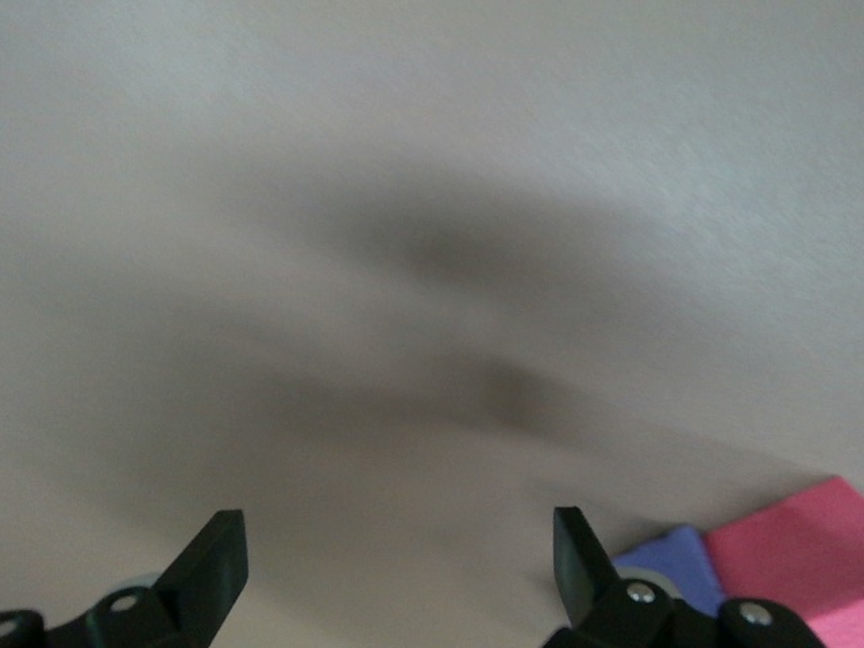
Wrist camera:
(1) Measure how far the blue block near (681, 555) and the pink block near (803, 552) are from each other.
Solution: 43 mm.
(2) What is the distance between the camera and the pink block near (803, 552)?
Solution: 188 mm.
